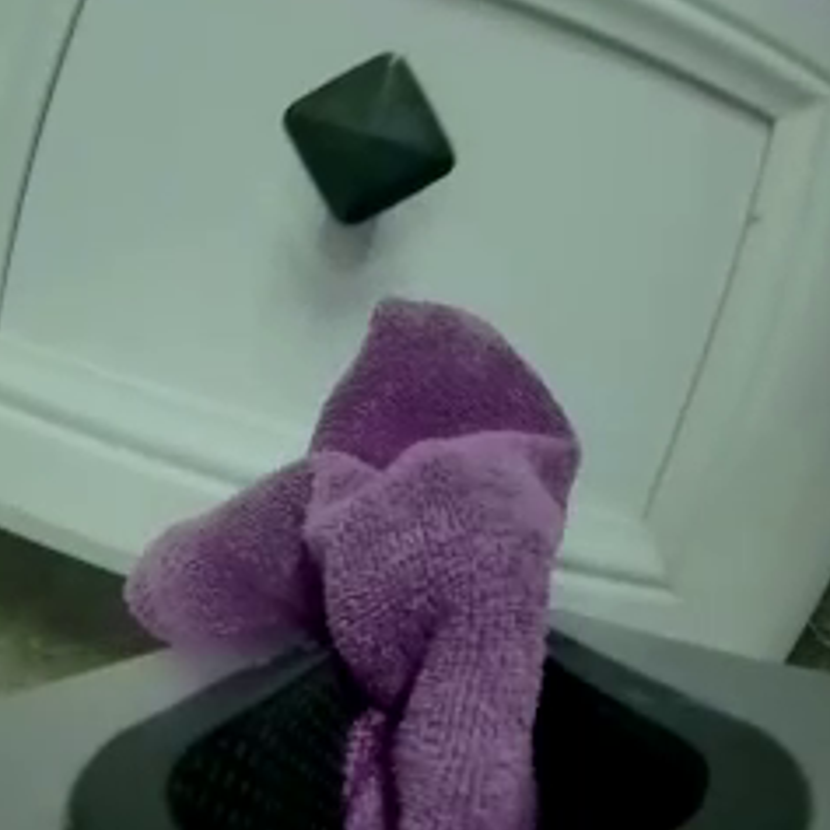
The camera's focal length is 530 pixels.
What is the distance between the camera and the black faceted knob? Tell me briefly. It's about 11 cm away.
How far should the jaws open to grab the black faceted knob? Tell me briefly. 3 cm or so.
